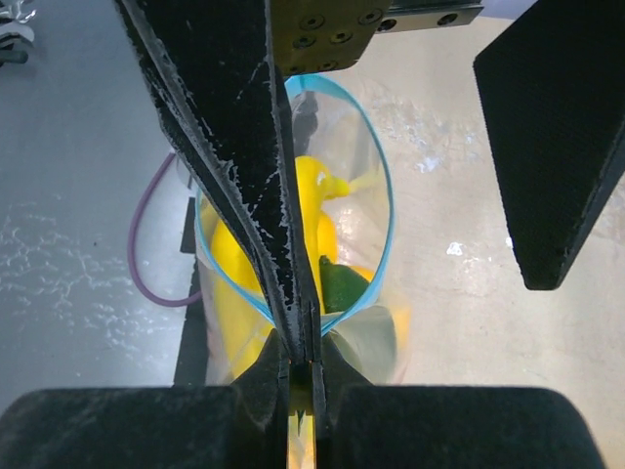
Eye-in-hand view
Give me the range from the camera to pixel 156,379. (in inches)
17.2 inches

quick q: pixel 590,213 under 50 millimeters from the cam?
no

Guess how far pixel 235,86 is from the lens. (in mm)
63 millimeters

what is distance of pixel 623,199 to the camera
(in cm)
51.1 centimeters

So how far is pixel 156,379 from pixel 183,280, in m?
0.106 meters

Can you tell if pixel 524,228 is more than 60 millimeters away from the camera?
yes

